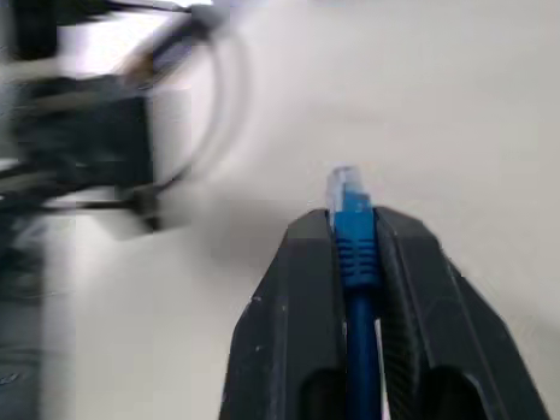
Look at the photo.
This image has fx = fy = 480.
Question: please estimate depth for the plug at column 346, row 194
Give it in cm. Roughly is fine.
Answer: 9 cm

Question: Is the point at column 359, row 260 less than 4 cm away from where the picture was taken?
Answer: No

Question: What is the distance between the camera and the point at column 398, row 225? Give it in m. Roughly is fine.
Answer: 0.08 m

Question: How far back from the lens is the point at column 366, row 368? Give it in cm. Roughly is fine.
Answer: 7 cm

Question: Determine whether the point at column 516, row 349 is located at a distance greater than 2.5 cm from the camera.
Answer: Yes

